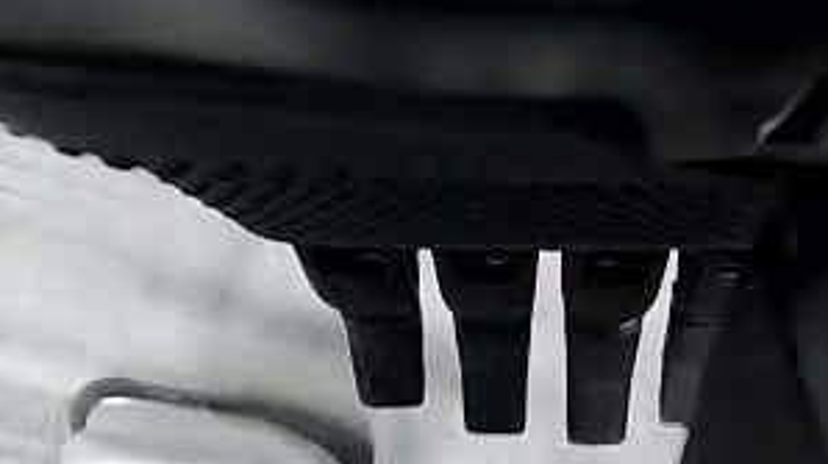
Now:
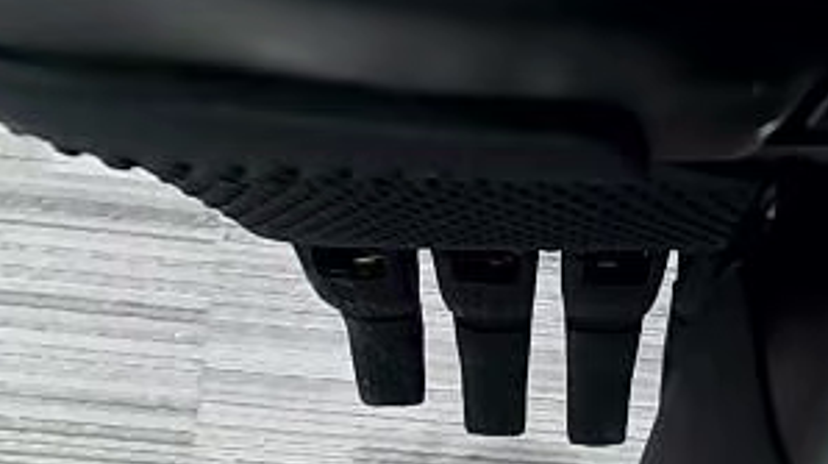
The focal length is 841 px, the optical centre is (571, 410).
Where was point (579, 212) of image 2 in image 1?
on the gripper
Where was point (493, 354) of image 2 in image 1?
on the gripper
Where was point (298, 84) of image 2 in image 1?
on the gripper
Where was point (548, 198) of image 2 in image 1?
on the gripper
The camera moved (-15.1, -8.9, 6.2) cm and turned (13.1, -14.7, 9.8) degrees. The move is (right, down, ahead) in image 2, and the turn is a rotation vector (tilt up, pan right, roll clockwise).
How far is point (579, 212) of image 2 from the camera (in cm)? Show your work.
In image 1: it moves with the camera, so can't triangulate
Depth by eye ~ 7.6 cm
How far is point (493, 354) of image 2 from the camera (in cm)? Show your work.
In image 1: it moves with the camera, so can't triangulate
Depth by eye ~ 18.7 cm
